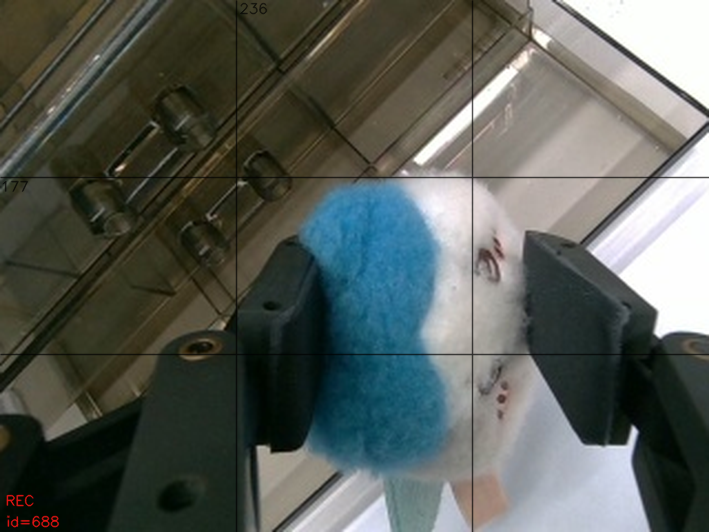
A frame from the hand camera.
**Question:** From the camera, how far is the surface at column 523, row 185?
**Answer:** ~15.4 cm

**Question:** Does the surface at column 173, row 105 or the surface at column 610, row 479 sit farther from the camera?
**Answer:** The surface at column 610, row 479

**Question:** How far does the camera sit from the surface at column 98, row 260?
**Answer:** ~12.4 cm

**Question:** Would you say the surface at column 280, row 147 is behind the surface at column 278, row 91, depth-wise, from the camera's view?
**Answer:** Yes

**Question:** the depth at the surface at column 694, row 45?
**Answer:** ~14.2 cm

